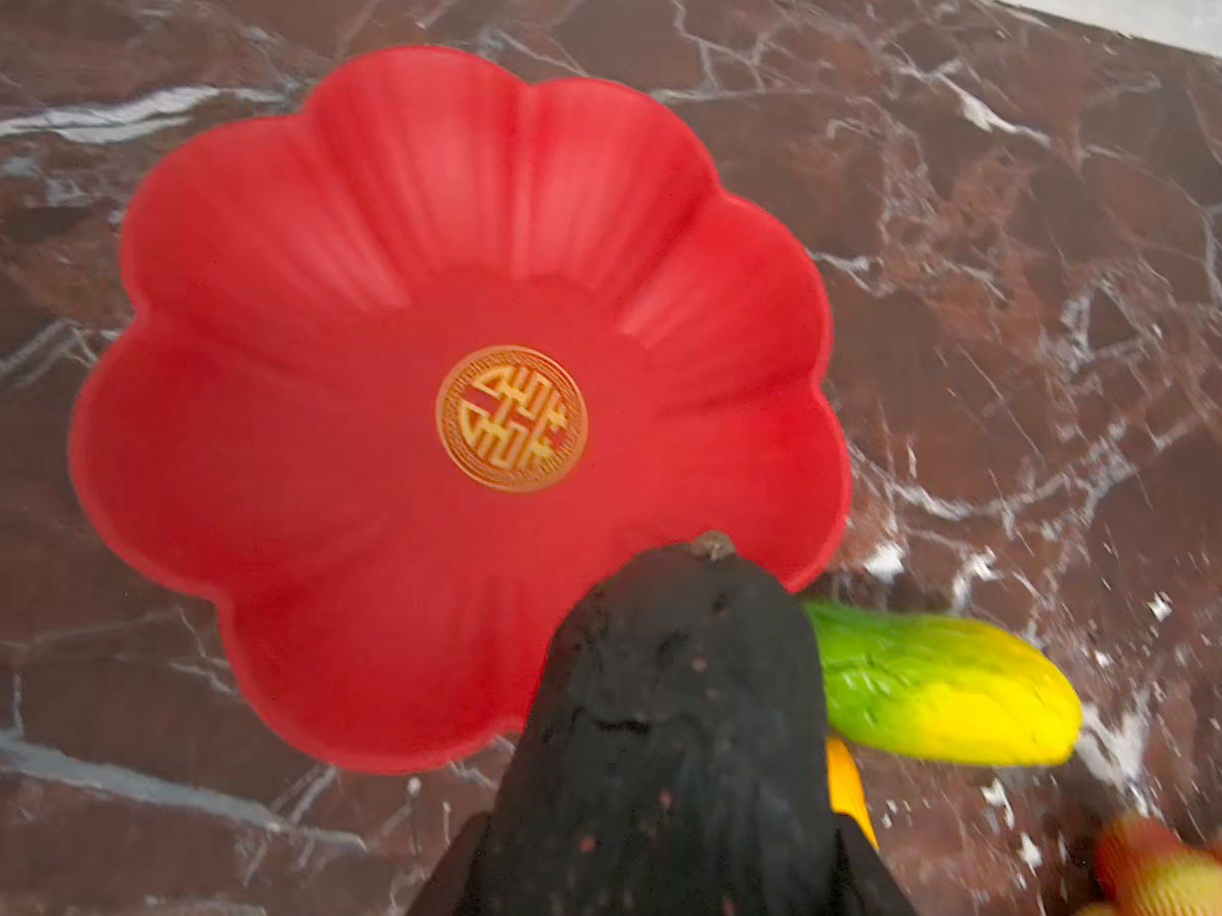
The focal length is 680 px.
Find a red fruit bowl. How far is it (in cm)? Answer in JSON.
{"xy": [465, 365], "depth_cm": 27.9}
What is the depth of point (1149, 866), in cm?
23.7
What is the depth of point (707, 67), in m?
0.374
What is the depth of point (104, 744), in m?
0.211
